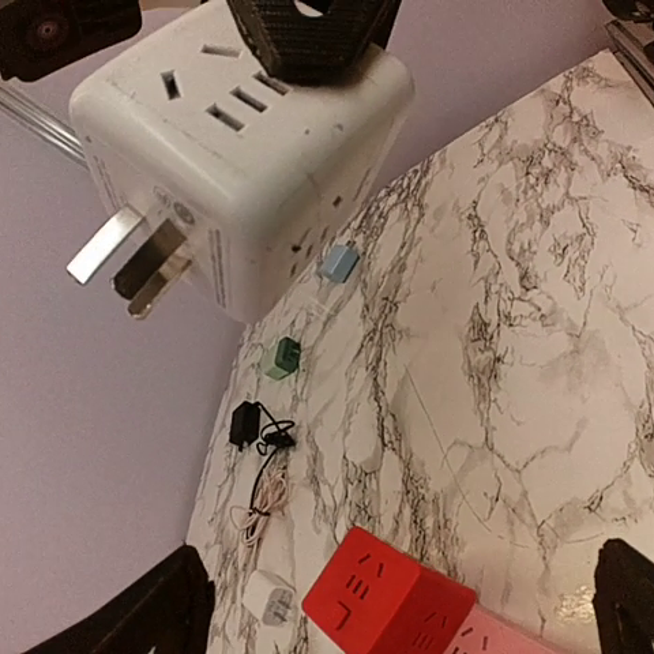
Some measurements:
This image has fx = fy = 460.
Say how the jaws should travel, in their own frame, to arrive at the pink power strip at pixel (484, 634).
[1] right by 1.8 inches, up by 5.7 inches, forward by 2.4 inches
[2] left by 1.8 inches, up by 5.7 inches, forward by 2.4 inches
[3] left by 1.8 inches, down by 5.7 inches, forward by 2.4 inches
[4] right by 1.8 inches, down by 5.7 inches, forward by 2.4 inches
4
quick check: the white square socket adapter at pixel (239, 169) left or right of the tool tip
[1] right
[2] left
2
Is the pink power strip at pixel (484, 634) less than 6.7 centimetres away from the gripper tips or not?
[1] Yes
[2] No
2
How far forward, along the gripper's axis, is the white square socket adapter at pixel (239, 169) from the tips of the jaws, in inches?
0.5 inches
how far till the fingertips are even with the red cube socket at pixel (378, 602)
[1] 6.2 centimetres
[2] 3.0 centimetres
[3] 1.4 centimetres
1
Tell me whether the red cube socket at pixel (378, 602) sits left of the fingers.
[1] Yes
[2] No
1
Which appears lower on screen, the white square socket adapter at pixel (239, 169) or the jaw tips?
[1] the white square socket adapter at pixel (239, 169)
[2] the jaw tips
2
